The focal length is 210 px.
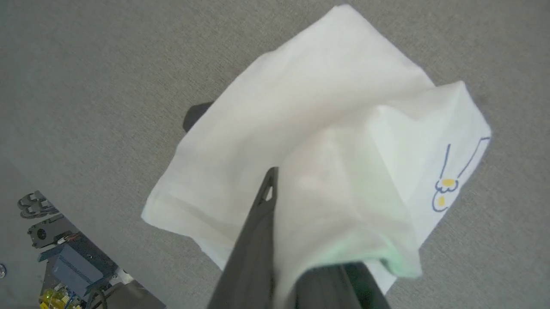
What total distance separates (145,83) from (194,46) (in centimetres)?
5.1

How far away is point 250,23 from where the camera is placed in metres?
0.165

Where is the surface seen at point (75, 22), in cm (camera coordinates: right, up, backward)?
(-18.0, 11.9, -18.0)

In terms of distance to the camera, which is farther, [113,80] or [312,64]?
[113,80]

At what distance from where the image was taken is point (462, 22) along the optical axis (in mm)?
156

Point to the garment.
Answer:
[301,111]

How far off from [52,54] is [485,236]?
397mm

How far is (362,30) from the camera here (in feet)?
0.472

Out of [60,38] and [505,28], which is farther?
[60,38]

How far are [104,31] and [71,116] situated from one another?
80mm

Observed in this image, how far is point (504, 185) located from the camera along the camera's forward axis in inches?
6.01

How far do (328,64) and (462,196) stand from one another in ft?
0.462

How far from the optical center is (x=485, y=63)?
15.4cm

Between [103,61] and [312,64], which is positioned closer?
[312,64]

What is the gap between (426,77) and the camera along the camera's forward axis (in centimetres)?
14.4

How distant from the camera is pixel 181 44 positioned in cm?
16.9

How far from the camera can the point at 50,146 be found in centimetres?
18.7

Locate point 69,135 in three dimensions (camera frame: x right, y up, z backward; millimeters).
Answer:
(-184, 16, -182)
